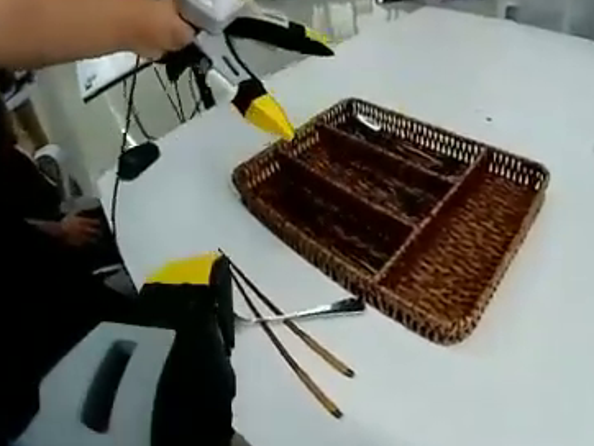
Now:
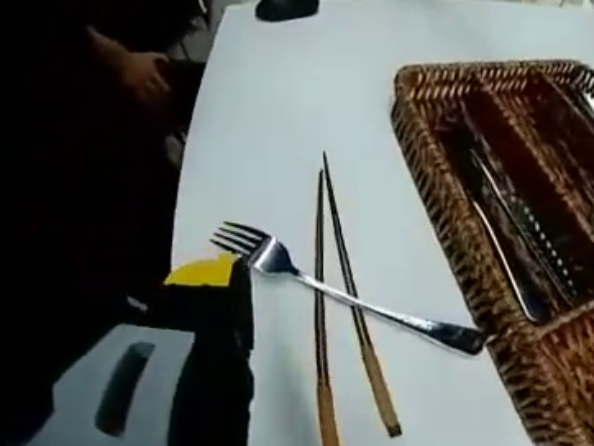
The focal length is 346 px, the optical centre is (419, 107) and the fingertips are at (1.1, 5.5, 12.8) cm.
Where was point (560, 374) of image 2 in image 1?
[421, 297]
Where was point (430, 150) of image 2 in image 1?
[272, 213]
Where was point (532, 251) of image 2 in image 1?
[364, 239]
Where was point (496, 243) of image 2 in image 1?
[341, 246]
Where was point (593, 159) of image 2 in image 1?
[379, 163]
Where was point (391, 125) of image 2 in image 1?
[246, 209]
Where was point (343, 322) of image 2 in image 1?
[285, 331]
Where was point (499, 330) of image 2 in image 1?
[361, 289]
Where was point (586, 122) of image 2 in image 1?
[364, 141]
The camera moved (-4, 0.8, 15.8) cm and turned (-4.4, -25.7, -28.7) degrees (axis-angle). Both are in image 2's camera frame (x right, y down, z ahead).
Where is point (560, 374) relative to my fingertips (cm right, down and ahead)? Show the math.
In image 1: (421, 297)
Lens distortion: too large to triangulate
Depth by eye ≈ 16.0 cm
Right of the camera ≈ 9.1 cm
Down from the camera ≈ 17.3 cm
Offset = (right, down, depth) - fingertips = (9.1, 17.3, 16.0) - (1.1, 5.5, 12.8) = (8.0, 11.8, 3.2) cm
Would the fingertips close on that exact spot? no
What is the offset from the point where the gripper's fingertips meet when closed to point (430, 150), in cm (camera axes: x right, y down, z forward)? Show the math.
In image 1: (272, 213)
Lens distortion: too large to triangulate
Depth by eye ≈ 25.0 cm
Right of the camera = (x - centre x) * depth / focal length = (430 - 419) * 25.0 / 346 = 0.8 cm
Down from the camera = (y - centre y) * depth / focal length = (150 - 107) * 25.0 / 346 = 3.1 cm
Offset = (right, down, depth) - fingertips = (0.8, 3.1, 25.0) - (1.1, 5.5, 12.8) = (-0.3, -2.4, 12.2) cm
Would the fingertips close on that exact spot? no
